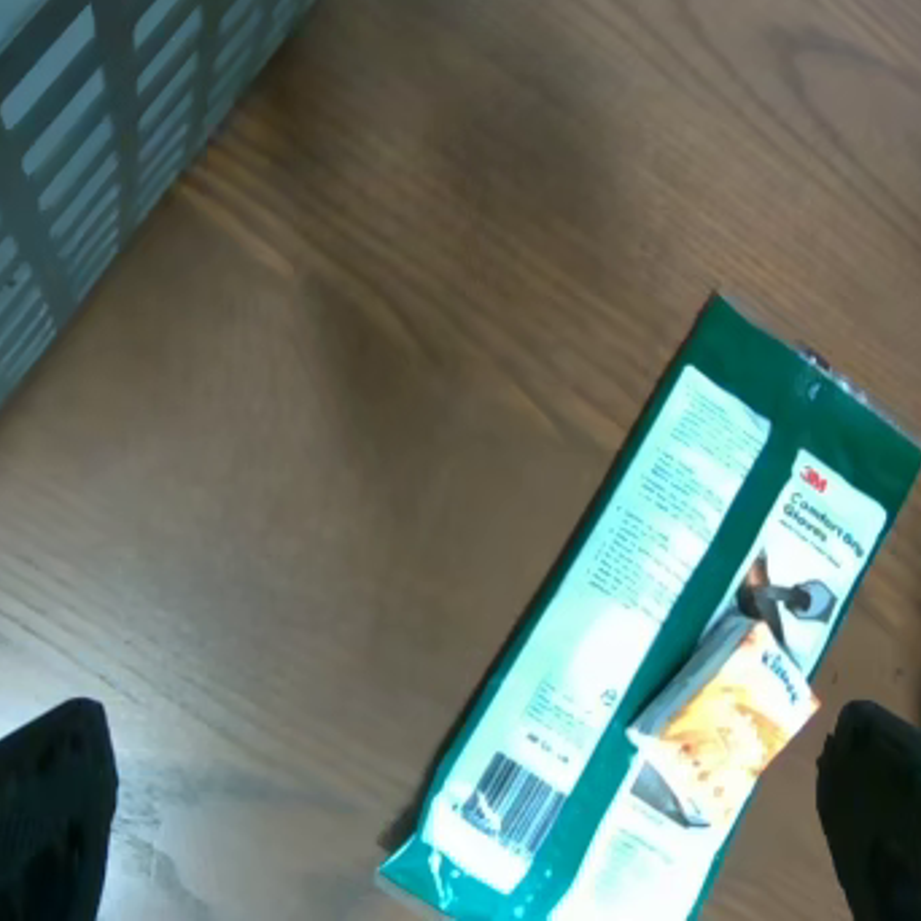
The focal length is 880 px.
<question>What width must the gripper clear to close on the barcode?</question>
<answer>0.036 metres</answer>
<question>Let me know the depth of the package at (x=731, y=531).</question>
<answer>0.404 metres</answer>
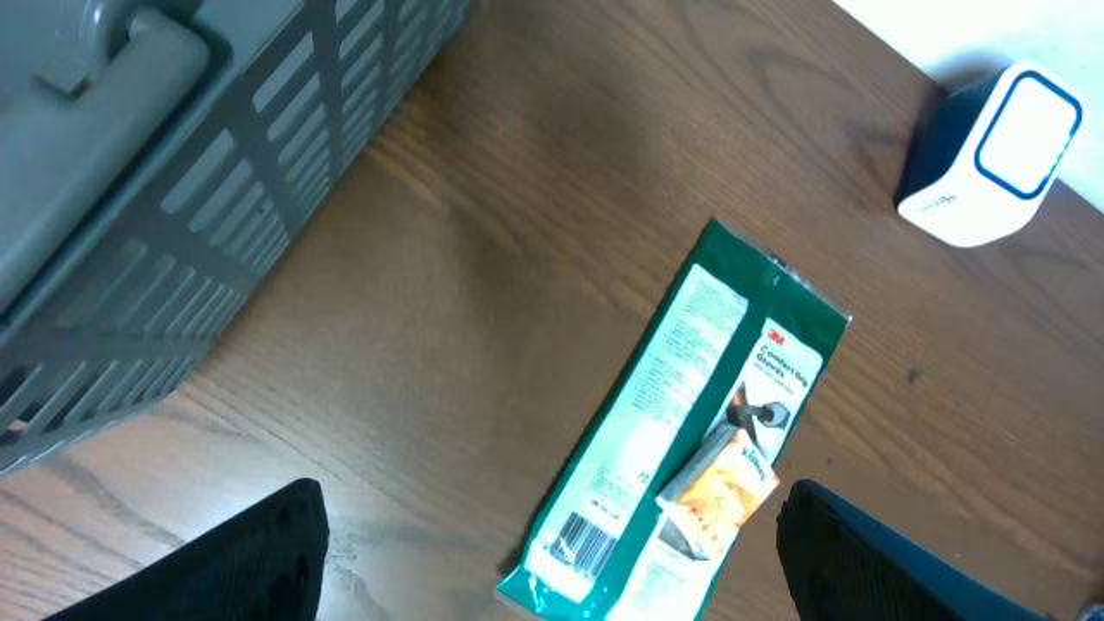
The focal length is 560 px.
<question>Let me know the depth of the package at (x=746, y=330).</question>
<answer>0.415 metres</answer>
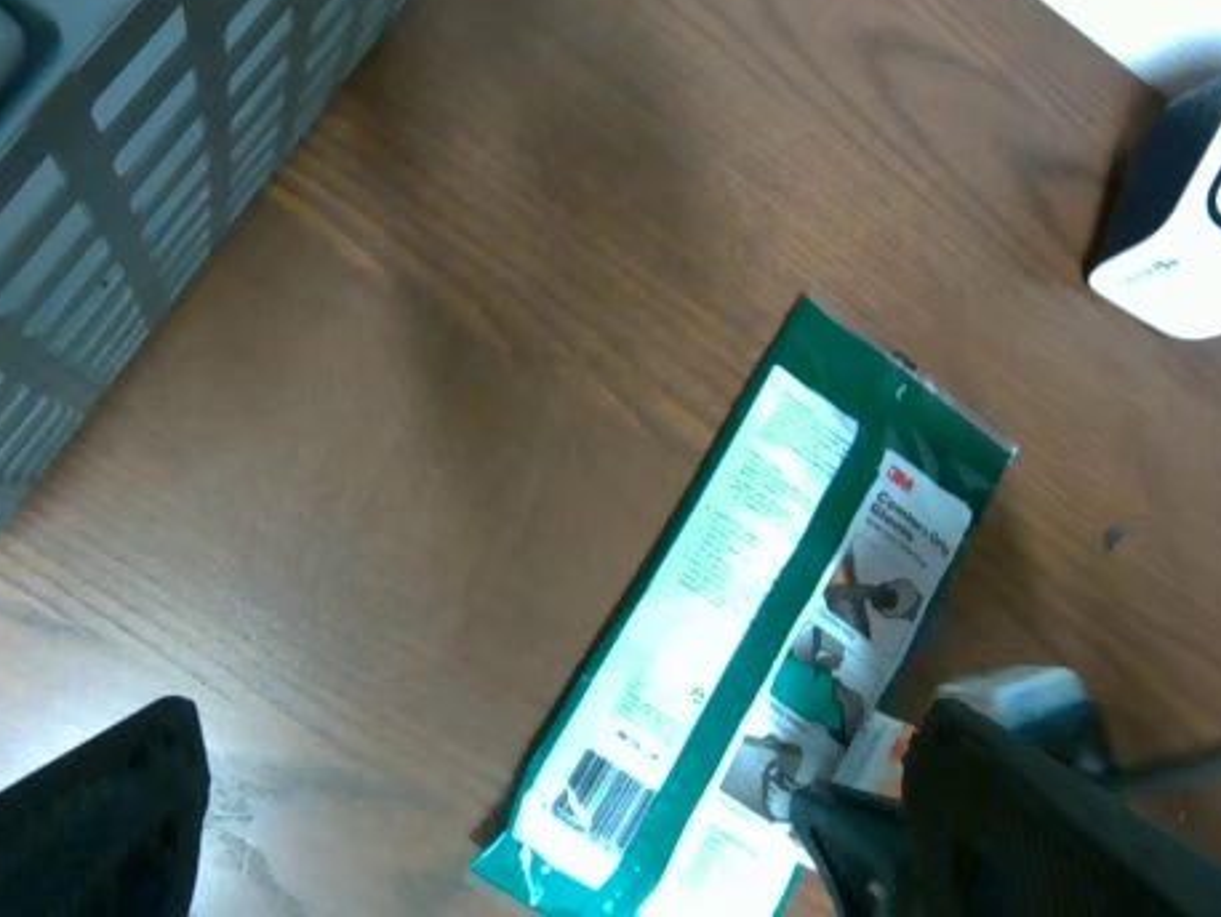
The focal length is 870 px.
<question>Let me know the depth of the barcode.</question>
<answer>0.360 metres</answer>
